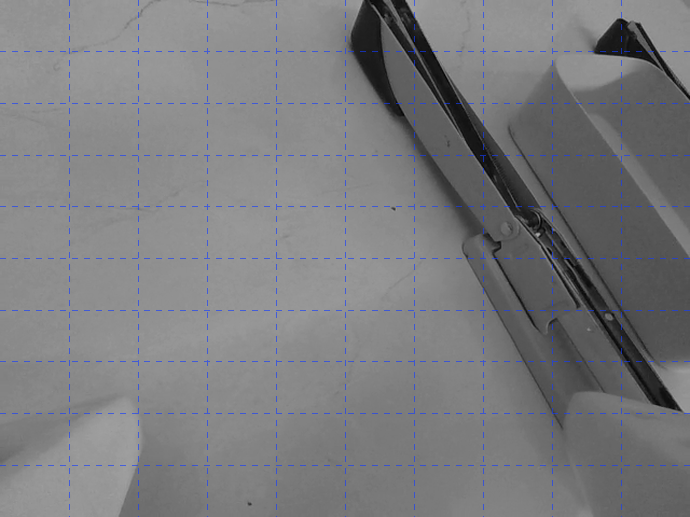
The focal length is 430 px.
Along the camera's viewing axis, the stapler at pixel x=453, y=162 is 19.2 cm out.
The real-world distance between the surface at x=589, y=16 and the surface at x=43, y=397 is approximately 50.6 cm.
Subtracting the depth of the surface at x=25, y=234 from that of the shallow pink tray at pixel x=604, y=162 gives 8.1 cm.
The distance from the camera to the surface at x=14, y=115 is 13.9 cm.
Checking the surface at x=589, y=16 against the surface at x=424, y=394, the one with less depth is the surface at x=424, y=394.
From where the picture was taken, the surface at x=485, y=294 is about 18.6 cm away.
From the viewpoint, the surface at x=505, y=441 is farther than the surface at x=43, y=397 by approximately 4.8 cm.
